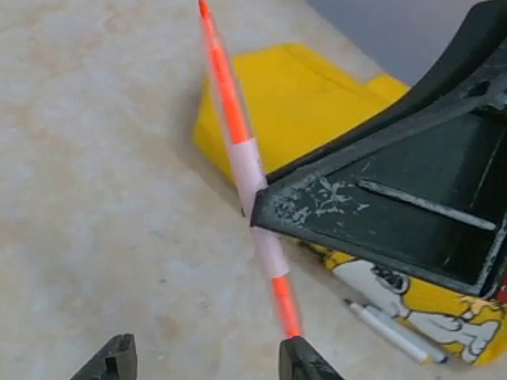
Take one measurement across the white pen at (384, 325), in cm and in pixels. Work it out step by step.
Real size ≈ 9.8 cm
Edge pixels: (344, 300), (441, 362)
Size in the image = √((441 − 344)² + (362 − 300)²) = 115 px
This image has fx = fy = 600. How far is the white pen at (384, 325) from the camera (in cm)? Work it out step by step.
Distance = focal length × real size ÷ size in the image = 600 × 9.8 ÷ 115 = 51.1 cm
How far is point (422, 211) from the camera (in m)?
0.202
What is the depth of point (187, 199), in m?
0.505
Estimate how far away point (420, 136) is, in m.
0.194
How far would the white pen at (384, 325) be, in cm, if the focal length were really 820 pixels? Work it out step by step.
Distance = focal length × real size ÷ size in the image = 820 × 9.8 ÷ 115 = 69.9 cm
